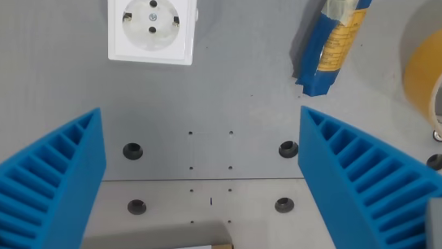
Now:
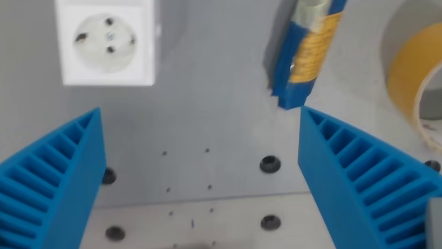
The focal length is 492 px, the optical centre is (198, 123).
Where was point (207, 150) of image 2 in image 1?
[231, 132]
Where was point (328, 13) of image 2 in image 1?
[356, 7]
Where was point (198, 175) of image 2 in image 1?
[220, 155]
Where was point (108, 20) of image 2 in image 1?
[152, 2]
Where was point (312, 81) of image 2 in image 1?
[336, 72]
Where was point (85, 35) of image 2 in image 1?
[131, 14]
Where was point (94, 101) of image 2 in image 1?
[129, 79]
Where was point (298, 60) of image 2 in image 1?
[326, 50]
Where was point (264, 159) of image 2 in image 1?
[283, 144]
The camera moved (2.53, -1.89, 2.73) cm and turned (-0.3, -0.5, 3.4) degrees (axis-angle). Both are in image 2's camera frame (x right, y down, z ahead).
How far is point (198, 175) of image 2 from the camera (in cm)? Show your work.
Same point in image 1: (220, 155)
Lens distortion: small
Corrected for the turn = (220, 155) rotated by (0.3, 0.5, -3.4) degrees = (226, 151)
Shift in x = 226 - 198 = 28 px
Pixels from centre = 226 - 198 = 28 px
Depth = (focal length * move right - pixels from centre * move ahead) / shift = (492 * 2.53 - 28 * 2.73) / 28 = (1244.76 - 76.44) / 28 = 1168.32 / 28 = 41.7 cm
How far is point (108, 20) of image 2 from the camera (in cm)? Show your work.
Same point in image 1: (152, 2)
Lens distortion: small
Corrected for the turn = (152, 2) rotated by (0.3, 0.5, -3.4) degrees = (149, 2)
Shift in x = 149 - 108 = 41 px
Pixels from centre = 149 - 198 = -49 px
Depth = (focal length * move right - pixels from centre * move ahead) / shift = (492 * 2.53 - (-49) * 2.73) / 41 = (1244.76 - (-133.77)) / 41 = 1378.53 / 41 = 33.6 cm
